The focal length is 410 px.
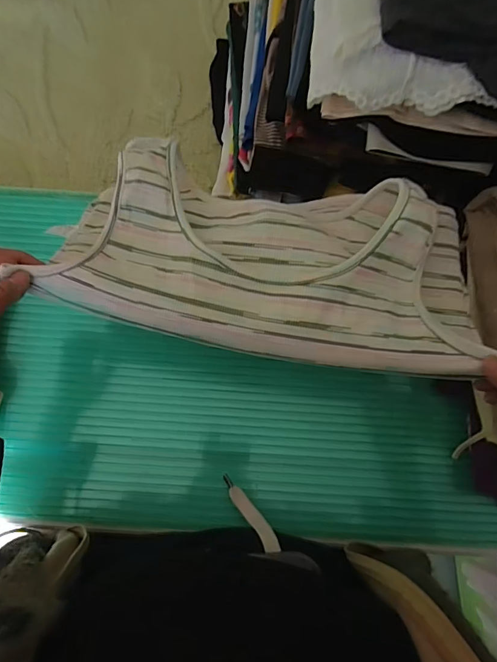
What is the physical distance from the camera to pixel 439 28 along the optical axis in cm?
35.9

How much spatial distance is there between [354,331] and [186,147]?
419 millimetres

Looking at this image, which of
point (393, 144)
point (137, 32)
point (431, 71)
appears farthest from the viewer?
point (137, 32)

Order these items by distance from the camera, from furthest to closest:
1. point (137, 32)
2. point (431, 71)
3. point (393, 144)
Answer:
point (137, 32)
point (393, 144)
point (431, 71)

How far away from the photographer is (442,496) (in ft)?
1.847

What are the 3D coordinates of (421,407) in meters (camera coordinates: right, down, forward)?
(0.254, 0.117, 0.616)

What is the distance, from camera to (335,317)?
0.363 meters

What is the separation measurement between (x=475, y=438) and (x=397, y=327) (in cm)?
20.0

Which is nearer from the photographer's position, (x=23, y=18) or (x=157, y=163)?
(x=157, y=163)

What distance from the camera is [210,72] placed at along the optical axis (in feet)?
2.110

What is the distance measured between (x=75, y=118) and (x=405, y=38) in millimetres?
478

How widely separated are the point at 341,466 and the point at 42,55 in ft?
2.637

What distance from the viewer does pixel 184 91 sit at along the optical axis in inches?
25.45

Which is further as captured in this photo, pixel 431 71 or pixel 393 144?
pixel 393 144

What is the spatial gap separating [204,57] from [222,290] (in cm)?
49.2

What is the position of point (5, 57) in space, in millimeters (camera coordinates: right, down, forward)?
(-380, -423, 634)

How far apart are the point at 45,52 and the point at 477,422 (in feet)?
2.633

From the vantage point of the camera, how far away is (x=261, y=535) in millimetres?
404

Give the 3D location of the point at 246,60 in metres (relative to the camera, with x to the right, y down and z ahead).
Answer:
(-0.005, -0.358, 0.568)

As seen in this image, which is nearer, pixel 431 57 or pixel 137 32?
pixel 431 57

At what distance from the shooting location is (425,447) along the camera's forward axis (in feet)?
1.972

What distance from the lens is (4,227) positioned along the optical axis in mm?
568

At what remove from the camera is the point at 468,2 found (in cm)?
35.8
